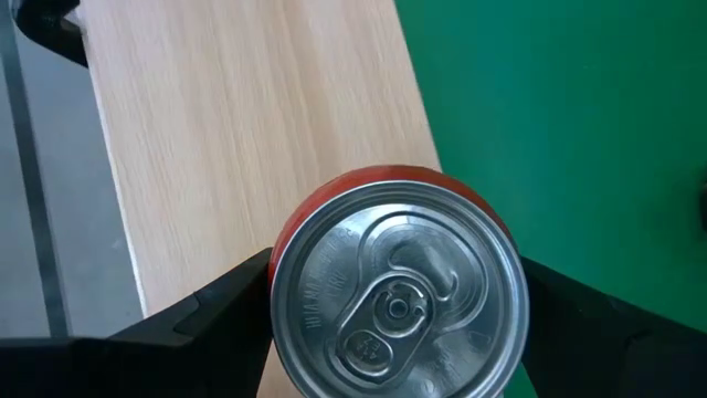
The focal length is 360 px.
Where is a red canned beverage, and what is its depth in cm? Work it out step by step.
Position in the image: (399, 289)
Edge pixels: (271, 281), (524, 281)
Size in pixels = 524 − 271 = 253 px
Physical size ≈ 5.6 cm
Distance = focal length × physical size ÷ size in pixels = 360 × 5.6 ÷ 253 = 8.0 cm
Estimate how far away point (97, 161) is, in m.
1.209
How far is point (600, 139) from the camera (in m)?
0.225
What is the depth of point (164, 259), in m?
0.218
